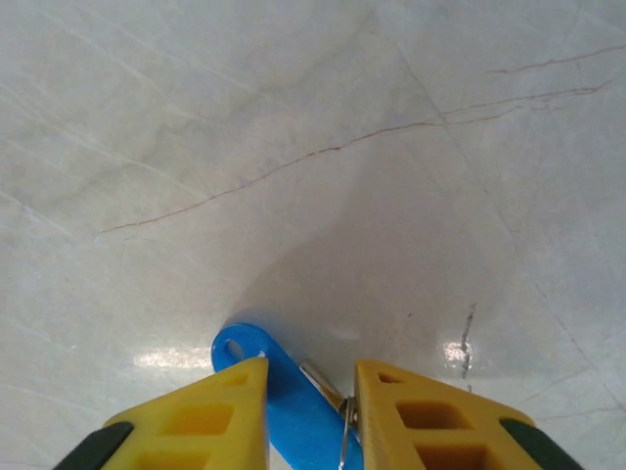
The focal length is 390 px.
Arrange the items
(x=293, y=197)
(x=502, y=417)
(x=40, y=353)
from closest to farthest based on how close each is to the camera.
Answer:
(x=502, y=417), (x=293, y=197), (x=40, y=353)

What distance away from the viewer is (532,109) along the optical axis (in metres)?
0.077

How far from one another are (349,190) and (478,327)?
0.045 metres

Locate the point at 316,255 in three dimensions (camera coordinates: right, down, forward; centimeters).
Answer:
(0.2, 0.4, 9.1)

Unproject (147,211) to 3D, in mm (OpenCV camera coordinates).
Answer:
(-39, -6, 92)

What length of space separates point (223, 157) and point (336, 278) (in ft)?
0.126

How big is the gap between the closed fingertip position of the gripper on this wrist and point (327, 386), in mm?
8

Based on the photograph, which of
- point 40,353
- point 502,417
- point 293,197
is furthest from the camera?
point 40,353

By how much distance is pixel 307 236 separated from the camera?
0.294 feet

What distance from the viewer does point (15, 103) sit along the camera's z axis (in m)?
0.088

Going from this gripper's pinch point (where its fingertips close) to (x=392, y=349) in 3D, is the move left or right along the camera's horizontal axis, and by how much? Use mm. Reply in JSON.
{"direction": "right", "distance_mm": 20}

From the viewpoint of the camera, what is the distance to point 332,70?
0.079m

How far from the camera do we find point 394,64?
77mm

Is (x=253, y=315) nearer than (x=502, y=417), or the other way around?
(x=502, y=417)

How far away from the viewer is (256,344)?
3.79 inches

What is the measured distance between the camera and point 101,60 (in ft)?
0.272

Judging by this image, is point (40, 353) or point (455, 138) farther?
point (40, 353)

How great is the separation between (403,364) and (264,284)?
4.0cm

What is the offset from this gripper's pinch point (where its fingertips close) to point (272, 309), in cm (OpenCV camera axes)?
(-1.0, -1.7, 0.3)

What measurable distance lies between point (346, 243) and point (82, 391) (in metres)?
0.089

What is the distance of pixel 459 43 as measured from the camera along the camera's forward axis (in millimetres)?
75

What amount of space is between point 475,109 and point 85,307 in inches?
4.21

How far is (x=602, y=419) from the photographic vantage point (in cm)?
9.5

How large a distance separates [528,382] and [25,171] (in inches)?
5.26

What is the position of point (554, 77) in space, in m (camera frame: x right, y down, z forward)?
(0.048, -0.031, 0.075)

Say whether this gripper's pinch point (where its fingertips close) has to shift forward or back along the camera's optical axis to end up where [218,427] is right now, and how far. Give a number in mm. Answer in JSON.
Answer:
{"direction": "back", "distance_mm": 21}
